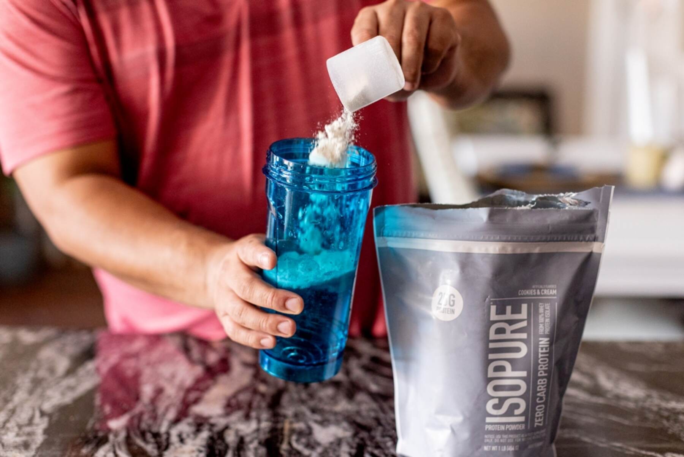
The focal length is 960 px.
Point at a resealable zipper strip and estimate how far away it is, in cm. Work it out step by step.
Pixel: (487, 247)
Endpoints: (378, 242), (602, 249)
Apparent size = √((602 − 378)² + (249 − 242)²) = 224 px
True size ≈ 18.6 cm
Depth = focal length × true size / apparent size = 960 × 18.6 / 224 = 79.7 cm
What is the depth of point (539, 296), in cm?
80.4
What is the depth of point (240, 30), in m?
1.075
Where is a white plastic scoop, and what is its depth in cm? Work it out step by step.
Pixel: (365, 73)
Endpoints: (335, 89), (396, 57)
Apparent size = √((396 − 335)² + (89 − 57)²) = 69 px
True size ≈ 5.5 cm
Depth = focal length × true size / apparent size = 960 × 5.5 / 69 = 76.5 cm
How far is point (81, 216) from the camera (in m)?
1.000
